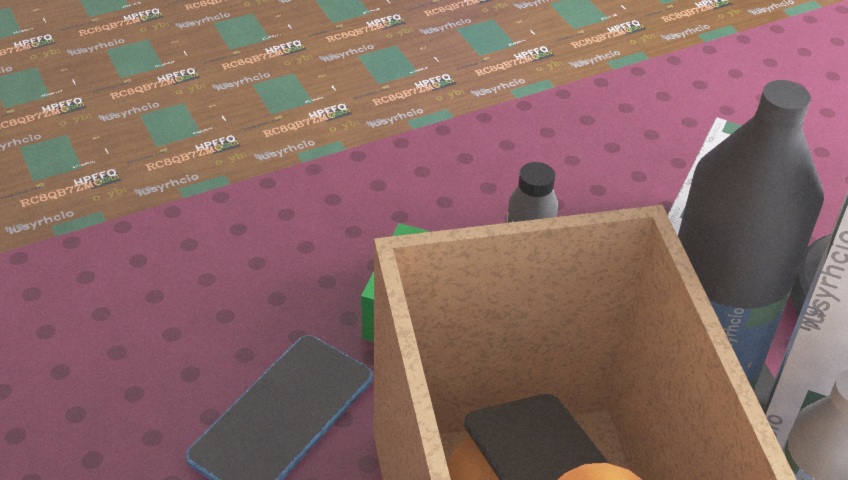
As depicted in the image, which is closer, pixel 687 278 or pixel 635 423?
pixel 687 278

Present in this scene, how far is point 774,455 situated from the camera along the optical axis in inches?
26.49

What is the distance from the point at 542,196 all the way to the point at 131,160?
4.259 feet

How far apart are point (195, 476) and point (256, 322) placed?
6.25 inches

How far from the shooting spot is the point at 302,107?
2254 mm

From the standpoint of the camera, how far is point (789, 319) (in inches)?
41.00

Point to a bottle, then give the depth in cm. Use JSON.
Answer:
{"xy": [754, 220], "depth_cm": 78.3}

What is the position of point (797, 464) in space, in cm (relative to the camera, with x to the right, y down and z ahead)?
(25.3, 15.2, 80.9)

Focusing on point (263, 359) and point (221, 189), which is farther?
point (221, 189)

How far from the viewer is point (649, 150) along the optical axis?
119.5 centimetres

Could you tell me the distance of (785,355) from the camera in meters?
0.910

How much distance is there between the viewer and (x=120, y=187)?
2.083 metres

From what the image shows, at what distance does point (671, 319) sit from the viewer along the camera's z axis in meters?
0.795

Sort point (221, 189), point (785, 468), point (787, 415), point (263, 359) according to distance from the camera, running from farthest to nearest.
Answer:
point (221, 189) > point (263, 359) > point (787, 415) > point (785, 468)

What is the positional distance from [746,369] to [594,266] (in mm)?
158

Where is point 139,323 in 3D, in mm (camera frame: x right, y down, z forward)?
(-242, 71, 1015)

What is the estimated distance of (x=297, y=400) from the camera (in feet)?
3.126

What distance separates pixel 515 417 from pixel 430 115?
4.747ft
